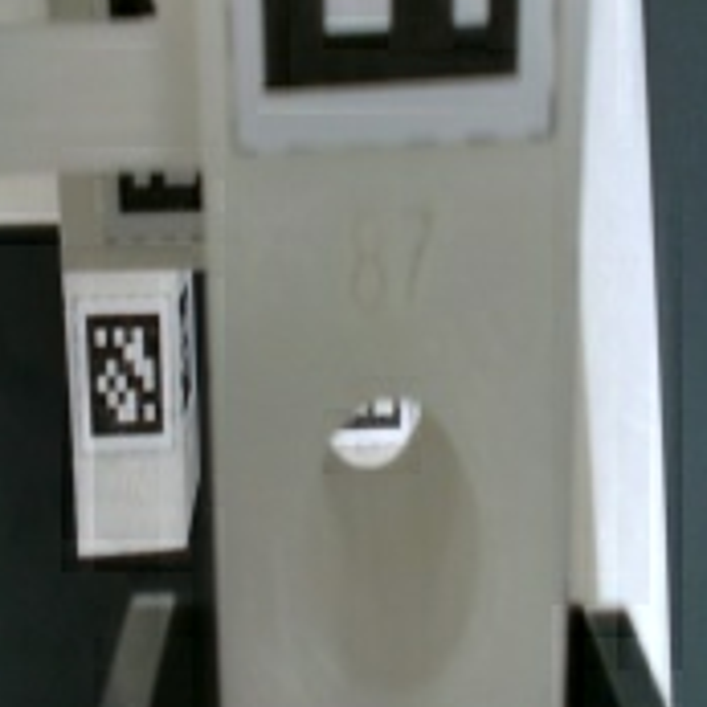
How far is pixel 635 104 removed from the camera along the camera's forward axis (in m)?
0.17

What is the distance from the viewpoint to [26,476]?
0.21 meters

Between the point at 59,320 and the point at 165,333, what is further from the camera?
the point at 59,320

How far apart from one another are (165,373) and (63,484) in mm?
61

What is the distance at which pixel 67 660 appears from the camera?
0.22 m

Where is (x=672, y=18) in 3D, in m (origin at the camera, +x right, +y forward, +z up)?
(0.097, 0.199, 0.058)

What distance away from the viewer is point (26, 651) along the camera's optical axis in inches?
8.69

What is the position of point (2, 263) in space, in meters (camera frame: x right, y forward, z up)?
(-0.112, 0.201, 0.016)

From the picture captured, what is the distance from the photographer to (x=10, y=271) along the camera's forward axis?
0.20 meters

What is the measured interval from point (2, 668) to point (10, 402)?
0.05 meters

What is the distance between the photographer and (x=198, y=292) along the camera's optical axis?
20.4cm

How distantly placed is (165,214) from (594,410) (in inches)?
5.04

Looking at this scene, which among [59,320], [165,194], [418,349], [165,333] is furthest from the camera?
[59,320]

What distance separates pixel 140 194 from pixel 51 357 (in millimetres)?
125

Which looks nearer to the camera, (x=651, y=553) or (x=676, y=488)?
(x=651, y=553)

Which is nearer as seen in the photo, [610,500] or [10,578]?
[610,500]

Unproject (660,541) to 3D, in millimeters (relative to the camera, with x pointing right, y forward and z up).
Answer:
(87, 190, -30)

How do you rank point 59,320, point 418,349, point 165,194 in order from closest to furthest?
point 418,349
point 165,194
point 59,320

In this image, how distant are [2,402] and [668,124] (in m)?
0.22

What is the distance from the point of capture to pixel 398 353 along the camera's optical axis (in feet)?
0.20

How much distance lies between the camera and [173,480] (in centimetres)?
18.2

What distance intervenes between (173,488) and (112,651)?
62 mm

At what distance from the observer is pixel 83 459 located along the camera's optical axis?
0.18 metres
